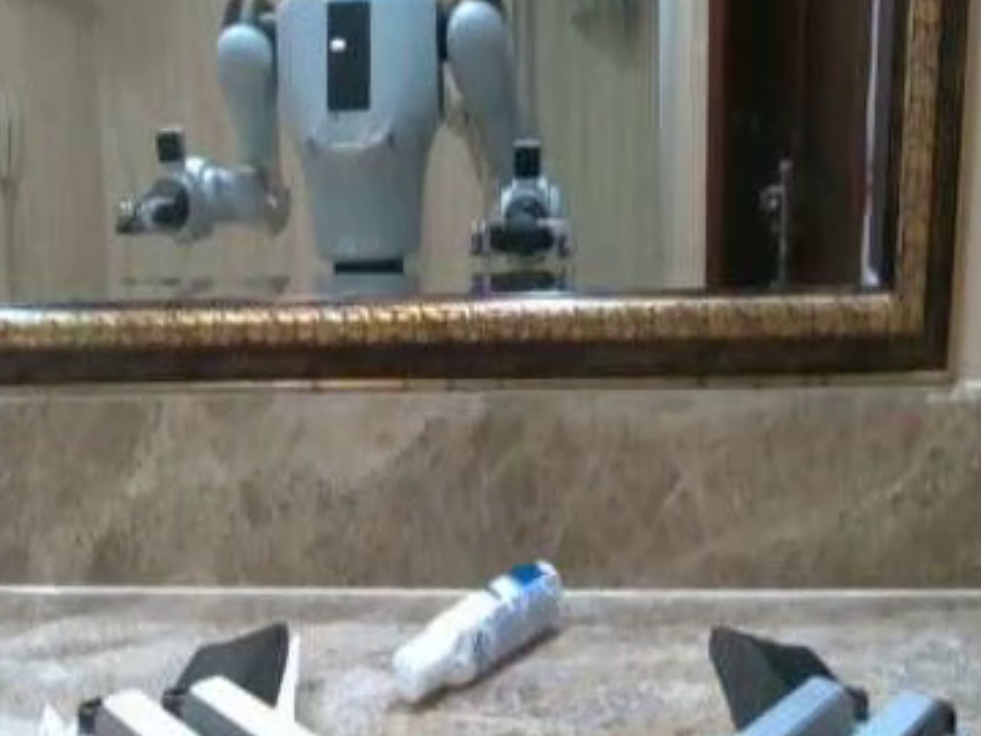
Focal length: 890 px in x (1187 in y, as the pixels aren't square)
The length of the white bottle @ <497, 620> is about 13.5 cm.
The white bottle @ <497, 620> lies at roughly 60.1 cm from the camera.
